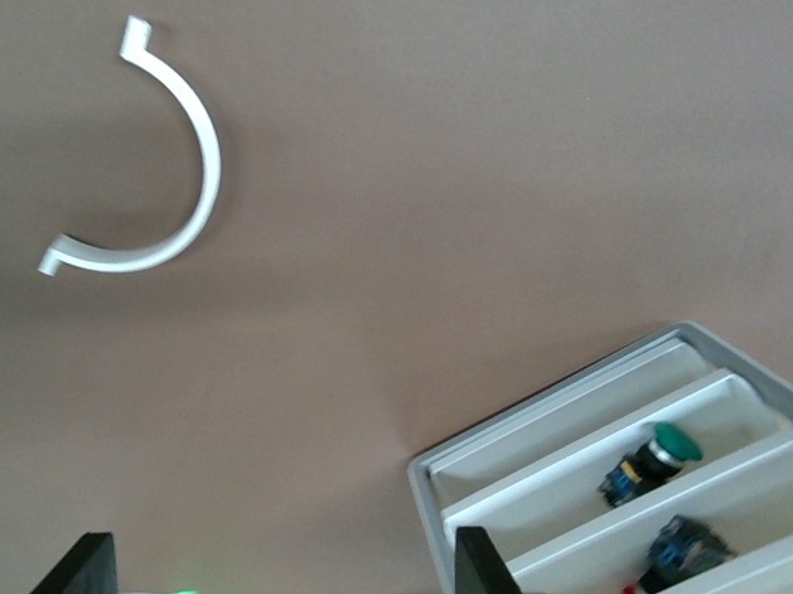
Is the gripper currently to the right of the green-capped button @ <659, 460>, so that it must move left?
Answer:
no
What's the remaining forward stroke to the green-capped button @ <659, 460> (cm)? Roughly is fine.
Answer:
approx. 27cm
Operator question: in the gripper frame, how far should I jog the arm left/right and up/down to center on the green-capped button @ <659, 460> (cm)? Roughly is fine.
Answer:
right by 26cm, down by 7cm
